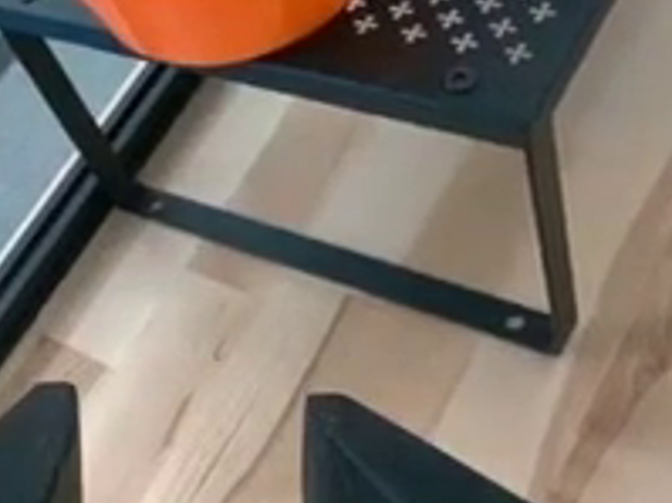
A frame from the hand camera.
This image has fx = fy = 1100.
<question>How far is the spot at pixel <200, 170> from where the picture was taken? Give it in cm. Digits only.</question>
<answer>50.6</answer>
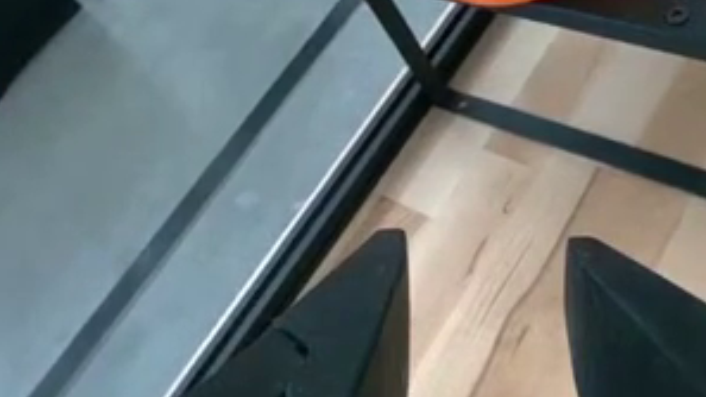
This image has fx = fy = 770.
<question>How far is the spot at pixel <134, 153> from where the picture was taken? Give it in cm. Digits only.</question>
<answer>204.7</answer>
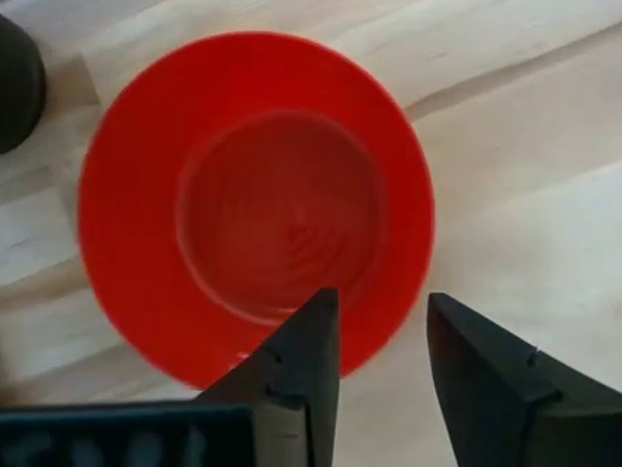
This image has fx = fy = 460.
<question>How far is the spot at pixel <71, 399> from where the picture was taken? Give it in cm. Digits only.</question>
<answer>21.6</answer>
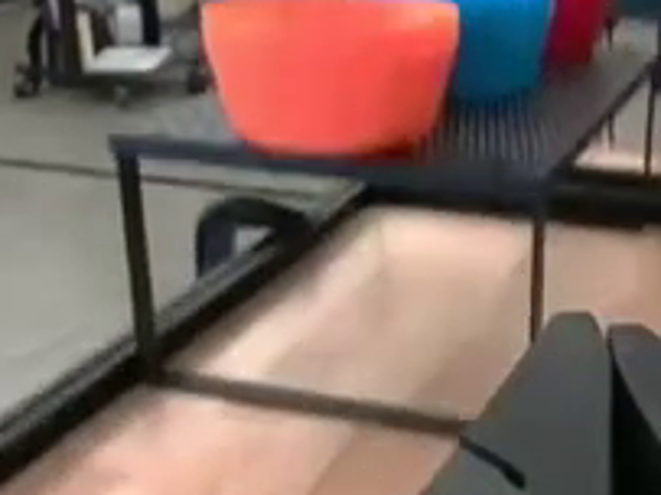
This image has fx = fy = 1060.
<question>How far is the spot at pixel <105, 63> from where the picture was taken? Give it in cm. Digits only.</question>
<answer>387.7</answer>
